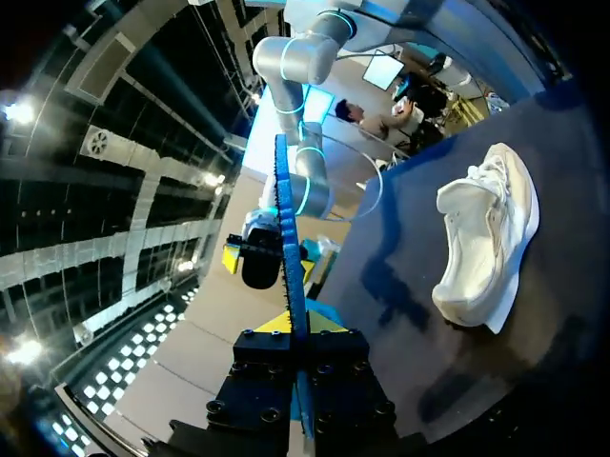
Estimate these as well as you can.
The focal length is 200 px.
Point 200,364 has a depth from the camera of 1.61 meters.
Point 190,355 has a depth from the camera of 1.63 meters.
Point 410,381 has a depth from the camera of 0.25 meters.
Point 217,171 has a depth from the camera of 6.32 meters.
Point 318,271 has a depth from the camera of 1.86 meters.
